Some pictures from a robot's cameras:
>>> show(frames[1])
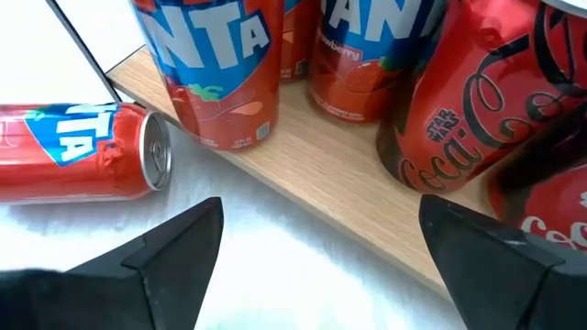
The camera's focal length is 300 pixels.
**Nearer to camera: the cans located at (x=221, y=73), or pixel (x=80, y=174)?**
the cans located at (x=221, y=73)

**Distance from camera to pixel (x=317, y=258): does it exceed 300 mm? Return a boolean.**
false

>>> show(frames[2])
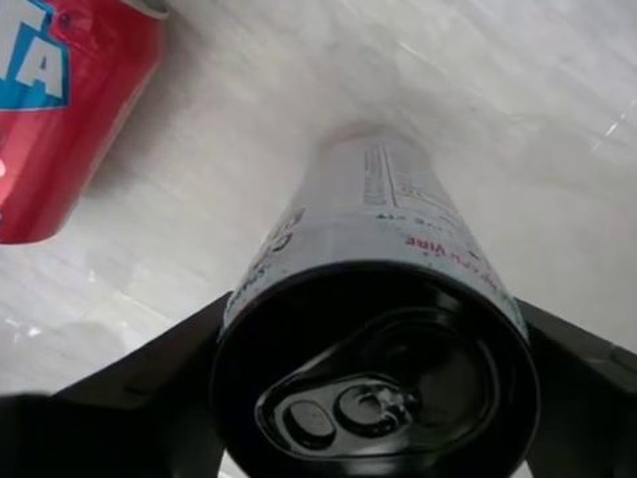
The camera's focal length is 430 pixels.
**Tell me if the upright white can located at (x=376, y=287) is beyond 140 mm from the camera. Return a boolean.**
false

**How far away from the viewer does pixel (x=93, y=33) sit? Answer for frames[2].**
152 mm

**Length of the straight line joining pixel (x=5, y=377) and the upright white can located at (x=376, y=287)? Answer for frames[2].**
336 mm

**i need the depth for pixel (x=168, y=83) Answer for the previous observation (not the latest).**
147 mm

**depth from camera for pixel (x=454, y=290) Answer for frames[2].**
67 mm

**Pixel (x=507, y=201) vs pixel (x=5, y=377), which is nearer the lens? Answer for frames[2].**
pixel (x=507, y=201)

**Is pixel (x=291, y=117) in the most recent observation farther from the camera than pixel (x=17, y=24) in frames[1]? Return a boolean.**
false

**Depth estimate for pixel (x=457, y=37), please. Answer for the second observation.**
193 mm

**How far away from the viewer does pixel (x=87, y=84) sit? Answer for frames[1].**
275 mm

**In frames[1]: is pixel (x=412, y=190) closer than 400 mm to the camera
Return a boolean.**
true

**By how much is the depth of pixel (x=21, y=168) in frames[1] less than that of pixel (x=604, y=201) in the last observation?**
45 mm

